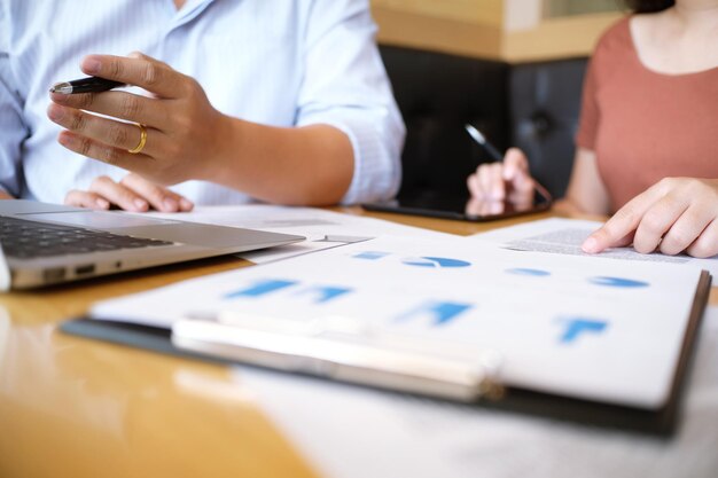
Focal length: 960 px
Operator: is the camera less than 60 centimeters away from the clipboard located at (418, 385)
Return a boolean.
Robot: True
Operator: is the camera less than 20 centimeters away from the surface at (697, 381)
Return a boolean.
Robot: False
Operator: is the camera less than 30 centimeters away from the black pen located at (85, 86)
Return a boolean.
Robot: False
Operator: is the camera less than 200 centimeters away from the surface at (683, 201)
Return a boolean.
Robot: True
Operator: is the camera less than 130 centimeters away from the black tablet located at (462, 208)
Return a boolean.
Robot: True
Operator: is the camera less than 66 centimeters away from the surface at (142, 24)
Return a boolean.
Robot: False
